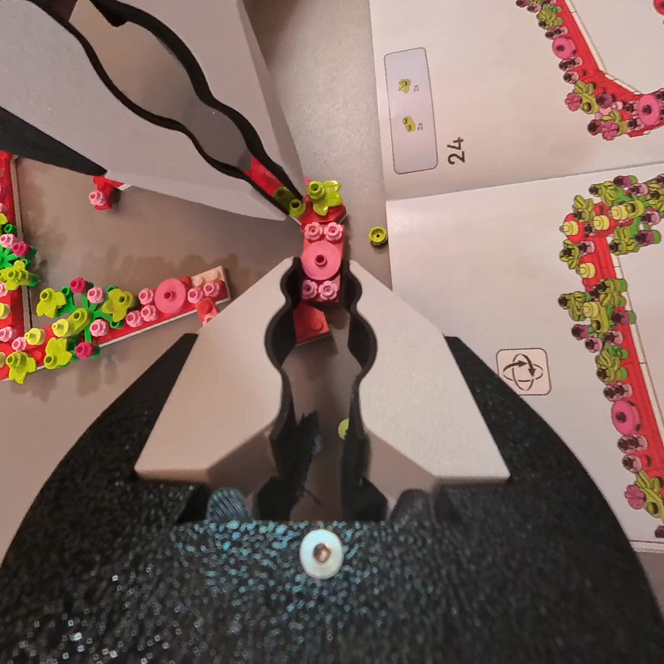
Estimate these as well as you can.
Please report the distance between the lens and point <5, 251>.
The camera is 182 millimetres from point <5, 251>.
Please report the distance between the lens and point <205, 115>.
The camera is 176 millimetres from point <205, 115>.
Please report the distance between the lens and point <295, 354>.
The camera is 155 millimetres from point <295, 354>.
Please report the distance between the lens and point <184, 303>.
The camera is 158 millimetres from point <184, 303>.
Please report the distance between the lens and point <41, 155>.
The camera is 89 millimetres from point <41, 155>.
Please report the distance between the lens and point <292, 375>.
The camera is 155 millimetres from point <292, 375>.
